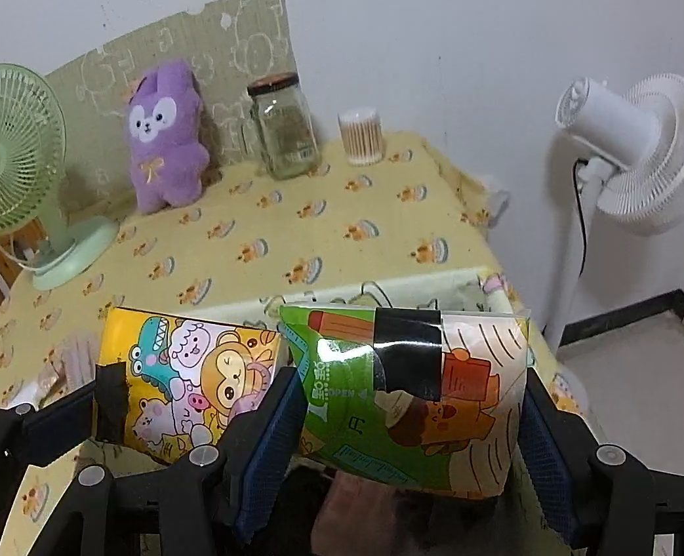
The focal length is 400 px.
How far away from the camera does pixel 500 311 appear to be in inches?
6.43

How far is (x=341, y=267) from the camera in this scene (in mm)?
374

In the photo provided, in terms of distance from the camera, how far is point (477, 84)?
602 mm

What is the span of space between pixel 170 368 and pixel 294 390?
0.151ft

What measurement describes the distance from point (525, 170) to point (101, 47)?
0.812 metres

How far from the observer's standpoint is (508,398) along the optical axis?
3.75 inches

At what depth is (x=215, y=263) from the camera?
0.426 m

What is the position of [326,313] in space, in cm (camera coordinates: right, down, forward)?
(-0.4, 1.0, 11.3)

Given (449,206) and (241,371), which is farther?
(449,206)

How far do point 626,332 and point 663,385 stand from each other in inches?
9.00

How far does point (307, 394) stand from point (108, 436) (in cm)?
8.1

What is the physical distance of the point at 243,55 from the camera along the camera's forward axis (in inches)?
21.90

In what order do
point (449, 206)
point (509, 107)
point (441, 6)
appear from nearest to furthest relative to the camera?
point (449, 206), point (441, 6), point (509, 107)

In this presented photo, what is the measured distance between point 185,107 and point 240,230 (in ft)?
0.750

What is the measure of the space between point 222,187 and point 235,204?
80 mm

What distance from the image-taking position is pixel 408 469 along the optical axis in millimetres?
101

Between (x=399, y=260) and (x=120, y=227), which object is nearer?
(x=399, y=260)

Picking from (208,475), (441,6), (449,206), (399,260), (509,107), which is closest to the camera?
(208,475)

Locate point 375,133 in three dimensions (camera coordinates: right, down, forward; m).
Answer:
(0.042, -0.198, 0.530)

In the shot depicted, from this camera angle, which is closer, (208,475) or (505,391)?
(208,475)

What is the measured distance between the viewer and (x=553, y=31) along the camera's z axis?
21.05 inches

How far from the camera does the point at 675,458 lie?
0.702m

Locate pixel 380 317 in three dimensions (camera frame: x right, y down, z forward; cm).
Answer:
(1.0, 1.0, 10.8)
